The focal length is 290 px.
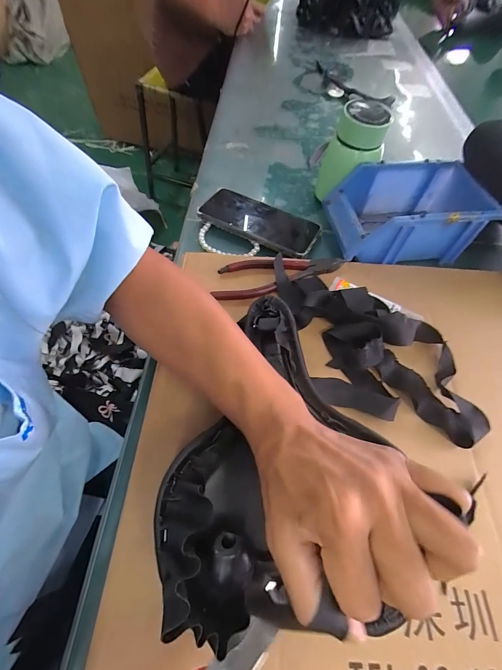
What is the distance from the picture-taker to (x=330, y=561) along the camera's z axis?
0.127m

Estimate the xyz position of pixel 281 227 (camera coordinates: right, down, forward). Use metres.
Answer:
(0.042, -0.146, 0.395)

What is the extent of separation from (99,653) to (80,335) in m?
1.033

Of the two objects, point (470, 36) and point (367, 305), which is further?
point (470, 36)

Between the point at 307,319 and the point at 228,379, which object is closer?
the point at 228,379

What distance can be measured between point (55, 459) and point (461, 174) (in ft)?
1.994

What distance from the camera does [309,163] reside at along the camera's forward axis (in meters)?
0.524

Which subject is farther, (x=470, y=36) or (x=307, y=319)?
(x=470, y=36)

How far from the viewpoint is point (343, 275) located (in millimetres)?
358

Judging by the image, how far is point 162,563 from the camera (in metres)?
0.177

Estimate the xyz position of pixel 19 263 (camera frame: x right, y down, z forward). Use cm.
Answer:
(-13.2, -4.1, 16.5)

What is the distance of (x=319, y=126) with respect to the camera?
2.032 ft

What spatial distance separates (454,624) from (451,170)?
0.493 m

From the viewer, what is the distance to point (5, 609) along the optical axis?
232 millimetres

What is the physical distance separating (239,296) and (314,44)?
1.093 meters

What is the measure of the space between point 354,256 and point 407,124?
0.495 metres

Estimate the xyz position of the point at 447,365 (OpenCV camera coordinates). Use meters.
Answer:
(0.200, 0.032, 0.295)

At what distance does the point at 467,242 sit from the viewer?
371 millimetres

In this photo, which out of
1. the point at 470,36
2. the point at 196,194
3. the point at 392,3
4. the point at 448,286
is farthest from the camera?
the point at 470,36

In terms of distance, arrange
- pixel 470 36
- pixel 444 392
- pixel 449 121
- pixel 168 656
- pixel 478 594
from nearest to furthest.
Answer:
pixel 168 656, pixel 478 594, pixel 444 392, pixel 449 121, pixel 470 36

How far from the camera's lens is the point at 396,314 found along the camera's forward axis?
298 millimetres

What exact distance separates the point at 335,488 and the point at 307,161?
55.5cm

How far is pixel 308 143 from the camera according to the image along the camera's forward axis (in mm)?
564
